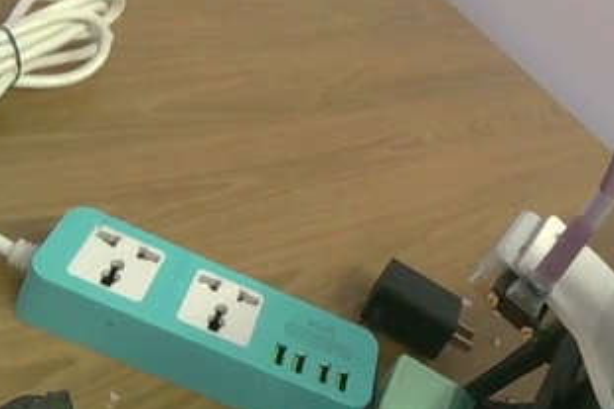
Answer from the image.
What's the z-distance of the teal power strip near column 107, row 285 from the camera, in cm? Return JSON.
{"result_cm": 33.1}

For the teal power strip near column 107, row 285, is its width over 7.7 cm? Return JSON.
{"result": false}

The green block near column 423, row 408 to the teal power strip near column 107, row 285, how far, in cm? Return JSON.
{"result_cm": 15.4}

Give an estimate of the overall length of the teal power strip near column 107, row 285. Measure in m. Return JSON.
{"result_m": 0.158}

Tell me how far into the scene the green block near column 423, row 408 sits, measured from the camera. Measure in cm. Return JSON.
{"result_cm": 36.8}

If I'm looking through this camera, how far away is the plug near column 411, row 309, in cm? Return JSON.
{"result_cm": 42.0}

